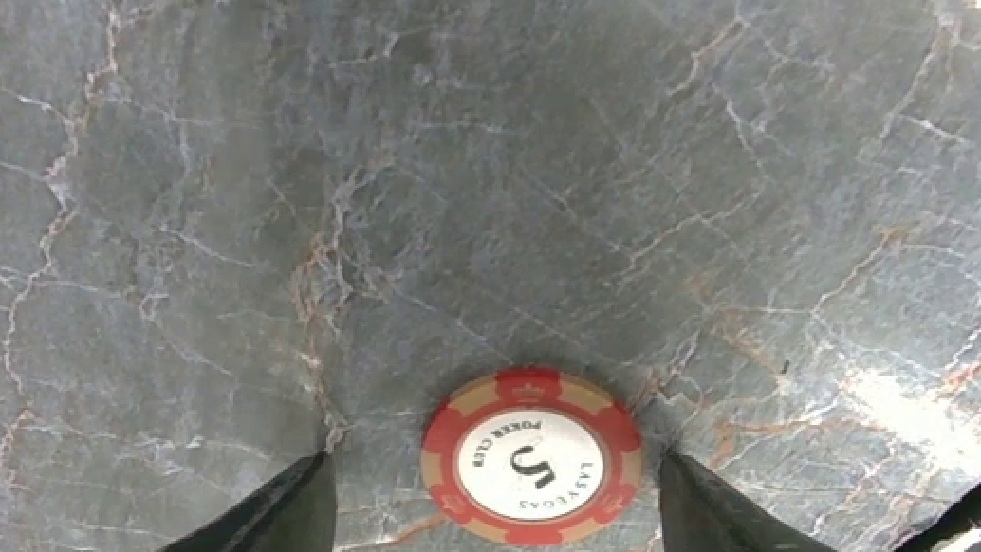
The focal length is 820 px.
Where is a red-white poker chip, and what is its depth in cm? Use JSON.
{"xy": [532, 439], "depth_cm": 14.2}
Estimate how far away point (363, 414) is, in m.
0.15
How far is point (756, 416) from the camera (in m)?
0.14
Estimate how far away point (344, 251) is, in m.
0.13
